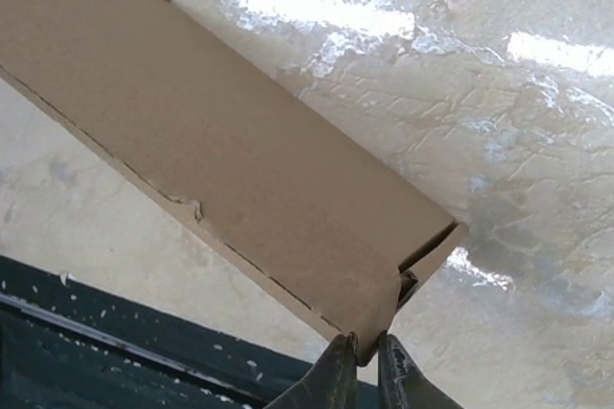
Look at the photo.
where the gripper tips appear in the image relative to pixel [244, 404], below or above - above
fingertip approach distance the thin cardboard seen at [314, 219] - 3.7 centimetres
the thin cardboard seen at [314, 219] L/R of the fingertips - left
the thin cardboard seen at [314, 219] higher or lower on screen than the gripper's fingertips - higher
